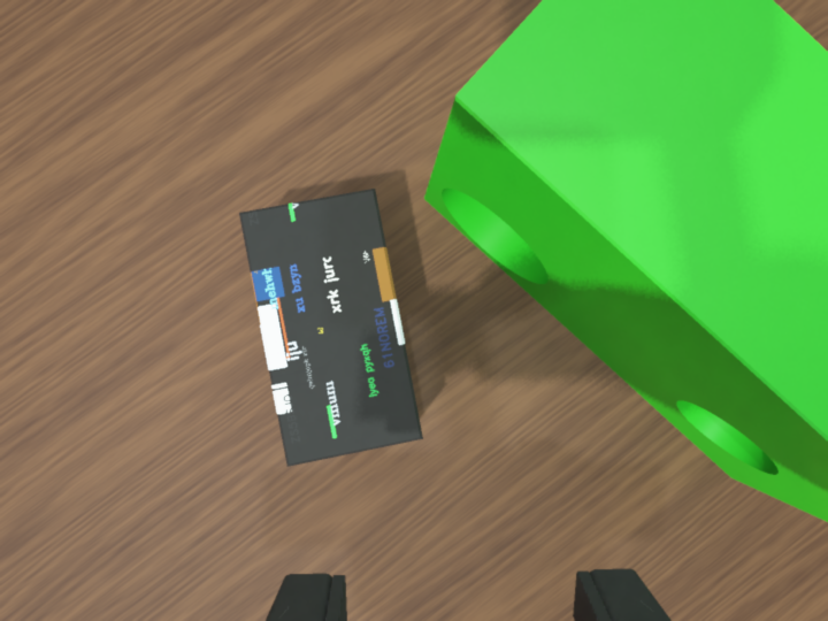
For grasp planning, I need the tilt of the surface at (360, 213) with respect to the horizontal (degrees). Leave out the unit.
0

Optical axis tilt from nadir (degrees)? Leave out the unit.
3

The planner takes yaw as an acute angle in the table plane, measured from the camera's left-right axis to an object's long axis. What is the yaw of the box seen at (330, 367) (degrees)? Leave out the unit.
79

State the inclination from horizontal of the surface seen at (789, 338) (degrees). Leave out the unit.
0

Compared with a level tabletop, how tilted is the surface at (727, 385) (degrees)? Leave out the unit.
90

